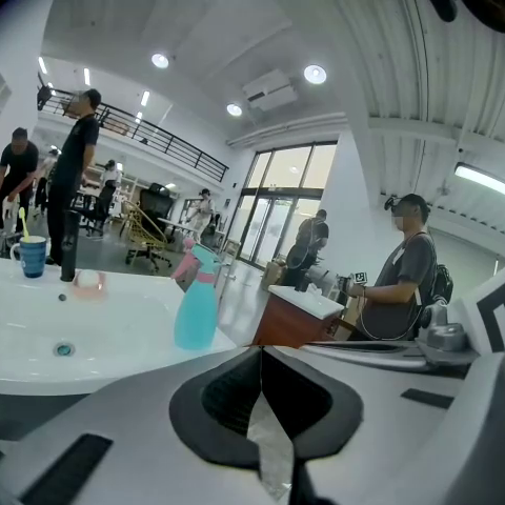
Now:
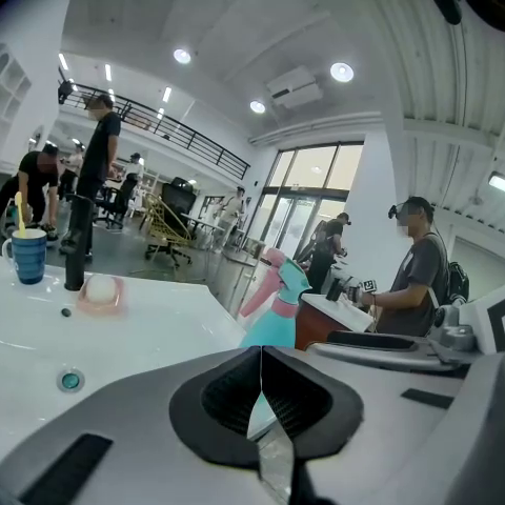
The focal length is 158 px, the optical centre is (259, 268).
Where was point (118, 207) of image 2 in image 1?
[98, 214]
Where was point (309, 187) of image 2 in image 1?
[286, 187]
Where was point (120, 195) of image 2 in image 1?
[99, 202]
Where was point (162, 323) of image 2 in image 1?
[134, 301]
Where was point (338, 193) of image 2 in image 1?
[313, 191]
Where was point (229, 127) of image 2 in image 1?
[207, 130]
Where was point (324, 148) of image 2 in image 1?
[300, 149]
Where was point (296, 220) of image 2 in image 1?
[274, 219]
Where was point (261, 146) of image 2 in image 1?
[239, 148]
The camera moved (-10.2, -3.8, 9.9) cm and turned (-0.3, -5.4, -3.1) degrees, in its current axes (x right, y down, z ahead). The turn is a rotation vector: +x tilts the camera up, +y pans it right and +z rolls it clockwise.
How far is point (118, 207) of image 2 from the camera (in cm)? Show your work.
Match in image 1: (98, 214)
Lens distortion: too large to triangulate
Estimated depth ~ 224.6 cm
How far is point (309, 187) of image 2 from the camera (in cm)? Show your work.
Match in image 1: (286, 187)
Lens distortion: too large to triangulate
Estimated depth ~ 421.3 cm
